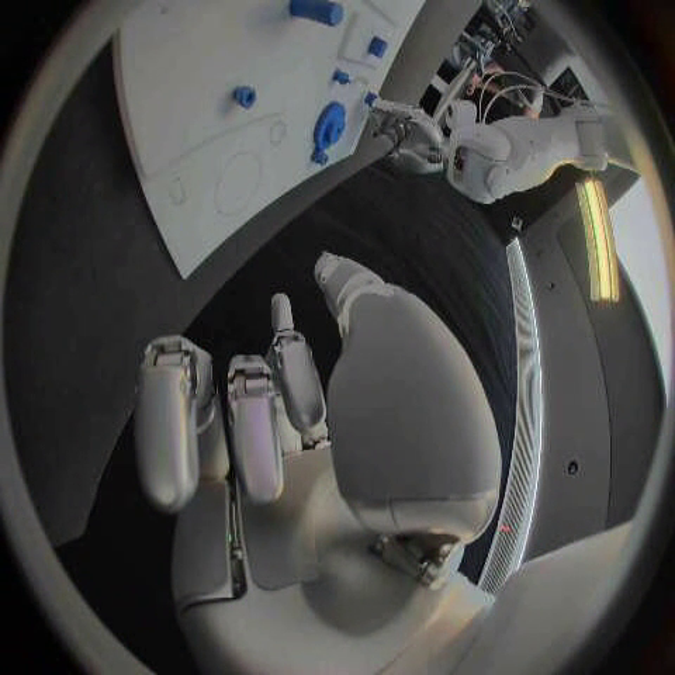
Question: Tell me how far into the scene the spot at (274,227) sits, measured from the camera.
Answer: 30.4 cm

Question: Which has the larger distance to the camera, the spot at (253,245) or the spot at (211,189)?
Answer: The spot at (253,245)

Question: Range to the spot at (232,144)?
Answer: 12.1 cm

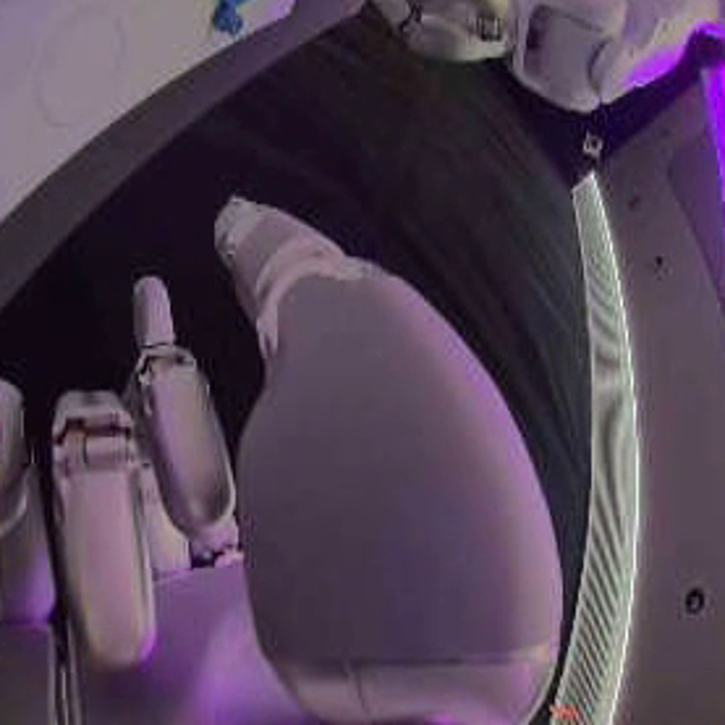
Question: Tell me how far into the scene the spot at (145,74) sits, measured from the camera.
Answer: 18.4 cm

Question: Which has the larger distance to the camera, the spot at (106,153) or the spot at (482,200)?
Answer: The spot at (482,200)

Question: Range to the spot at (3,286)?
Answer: 16.0 cm

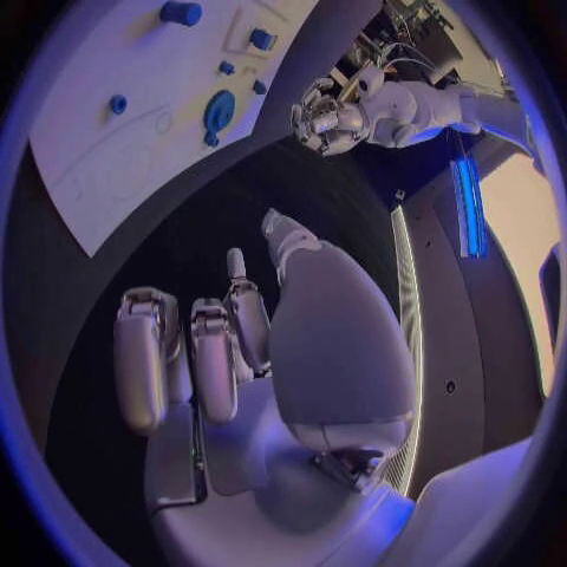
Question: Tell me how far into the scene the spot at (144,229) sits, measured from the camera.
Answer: 21.6 cm

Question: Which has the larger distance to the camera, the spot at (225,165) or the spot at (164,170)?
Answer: The spot at (225,165)

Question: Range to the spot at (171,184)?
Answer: 22.2 cm

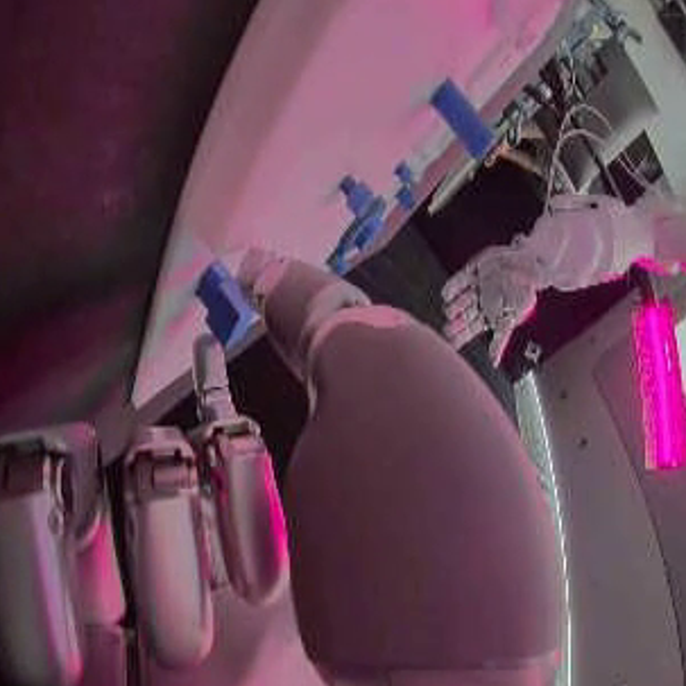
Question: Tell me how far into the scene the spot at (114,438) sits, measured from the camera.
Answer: 16.5 cm

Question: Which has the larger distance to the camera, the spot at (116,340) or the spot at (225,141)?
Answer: The spot at (116,340)

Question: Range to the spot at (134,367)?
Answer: 13.3 cm

